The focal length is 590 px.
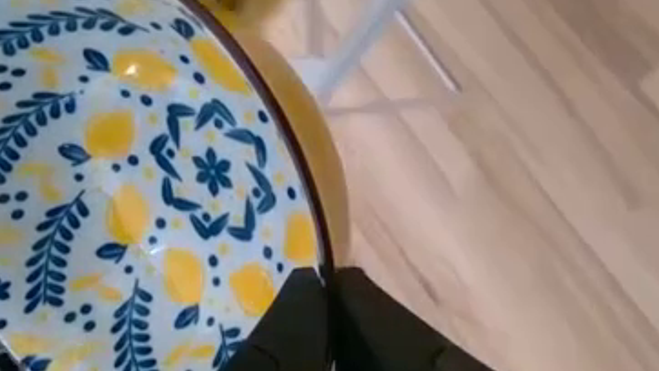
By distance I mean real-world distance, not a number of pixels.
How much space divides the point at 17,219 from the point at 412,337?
0.13 meters

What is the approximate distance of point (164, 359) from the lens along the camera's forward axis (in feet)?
0.52

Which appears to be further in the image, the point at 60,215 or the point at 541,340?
the point at 541,340

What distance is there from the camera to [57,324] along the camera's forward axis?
16.0 cm

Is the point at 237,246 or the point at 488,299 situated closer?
the point at 237,246

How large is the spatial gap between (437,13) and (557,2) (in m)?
0.07

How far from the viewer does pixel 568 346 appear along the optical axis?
348mm

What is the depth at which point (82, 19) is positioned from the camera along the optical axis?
0.14 metres

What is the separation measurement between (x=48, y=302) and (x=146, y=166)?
4.9 cm

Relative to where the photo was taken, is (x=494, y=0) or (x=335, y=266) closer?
(x=335, y=266)

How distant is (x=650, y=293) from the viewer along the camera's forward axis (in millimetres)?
312

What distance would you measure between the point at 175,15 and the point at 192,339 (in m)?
0.09

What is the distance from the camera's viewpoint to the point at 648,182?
301mm

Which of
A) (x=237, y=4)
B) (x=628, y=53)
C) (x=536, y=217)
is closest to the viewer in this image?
(x=237, y=4)

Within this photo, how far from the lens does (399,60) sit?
0.38 metres

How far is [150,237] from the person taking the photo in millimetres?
168

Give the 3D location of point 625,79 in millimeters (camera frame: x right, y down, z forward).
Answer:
(142, -51, 298)

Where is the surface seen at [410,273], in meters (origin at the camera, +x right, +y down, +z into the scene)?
(0.055, 0.061, 0.413)

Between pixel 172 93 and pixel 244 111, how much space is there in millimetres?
23

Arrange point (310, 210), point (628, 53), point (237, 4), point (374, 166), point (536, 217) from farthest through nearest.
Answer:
point (374, 166), point (536, 217), point (628, 53), point (237, 4), point (310, 210)

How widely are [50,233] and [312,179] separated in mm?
101

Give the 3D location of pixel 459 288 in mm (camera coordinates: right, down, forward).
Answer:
(84, 67, 392)

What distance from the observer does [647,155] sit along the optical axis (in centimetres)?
29.9
